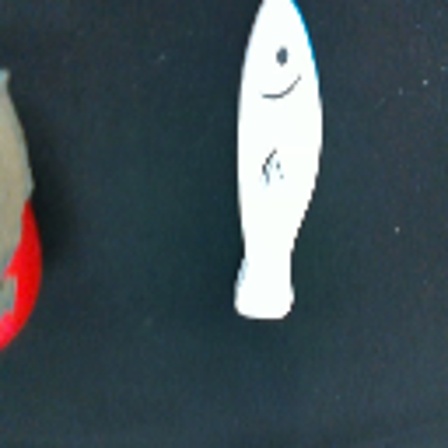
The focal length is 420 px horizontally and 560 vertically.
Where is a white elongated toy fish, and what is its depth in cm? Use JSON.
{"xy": [281, 113], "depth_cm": 15.9}
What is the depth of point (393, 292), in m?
0.21
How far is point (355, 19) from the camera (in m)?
0.16
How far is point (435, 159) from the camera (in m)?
0.18
